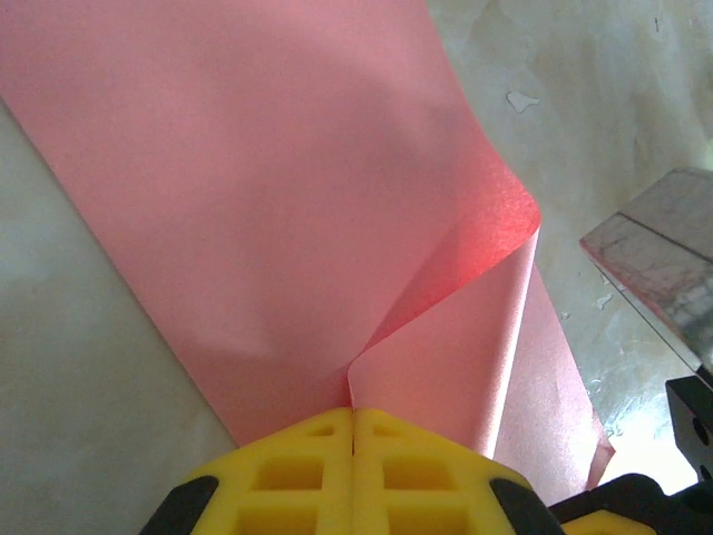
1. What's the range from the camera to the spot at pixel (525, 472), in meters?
Roughly 0.130 m
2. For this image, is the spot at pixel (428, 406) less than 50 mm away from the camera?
No
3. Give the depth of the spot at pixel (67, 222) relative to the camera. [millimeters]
Roughly 70 mm
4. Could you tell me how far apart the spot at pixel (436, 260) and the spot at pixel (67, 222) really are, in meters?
Roughly 0.081 m
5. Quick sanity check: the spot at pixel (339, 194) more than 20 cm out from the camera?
No
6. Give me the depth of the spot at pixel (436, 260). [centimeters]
Roughly 11.4 cm
